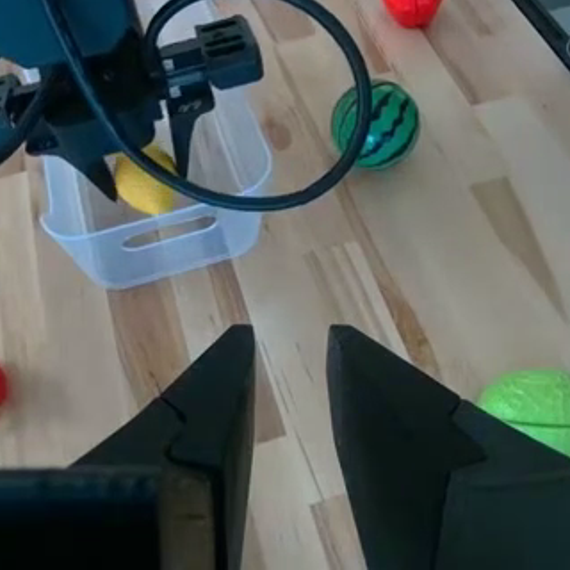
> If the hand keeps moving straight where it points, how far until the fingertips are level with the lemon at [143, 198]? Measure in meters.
0.230 m.
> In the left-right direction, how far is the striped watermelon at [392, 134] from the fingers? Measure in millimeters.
Right 88 mm.
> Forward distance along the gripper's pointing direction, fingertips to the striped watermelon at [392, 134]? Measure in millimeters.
305 mm.
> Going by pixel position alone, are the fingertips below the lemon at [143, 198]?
Yes.
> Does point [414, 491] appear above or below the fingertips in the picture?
Below.
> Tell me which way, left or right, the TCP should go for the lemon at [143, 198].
Left.
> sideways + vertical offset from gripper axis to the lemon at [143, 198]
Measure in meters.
Left 0.072 m, then down 0.028 m.
